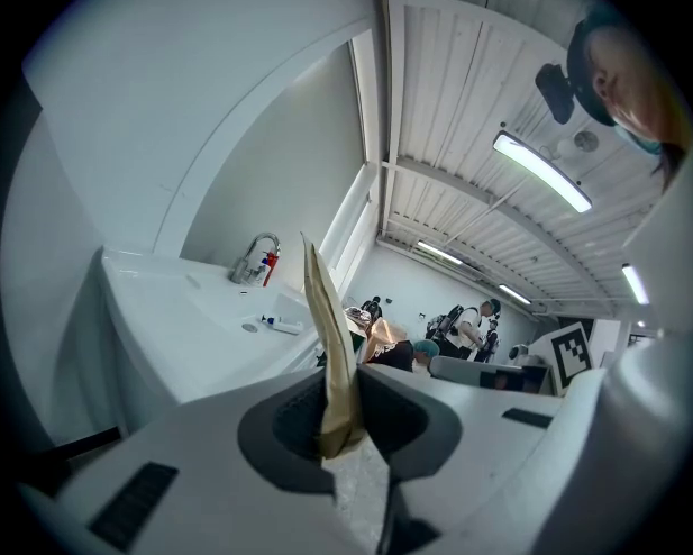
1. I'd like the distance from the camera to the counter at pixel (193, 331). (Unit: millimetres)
284 mm
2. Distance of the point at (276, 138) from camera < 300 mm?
nope
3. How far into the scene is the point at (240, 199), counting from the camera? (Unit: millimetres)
723 mm
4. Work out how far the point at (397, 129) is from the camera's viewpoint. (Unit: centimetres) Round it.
146 cm
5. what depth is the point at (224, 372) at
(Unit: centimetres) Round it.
25 cm
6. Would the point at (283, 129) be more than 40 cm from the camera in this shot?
yep
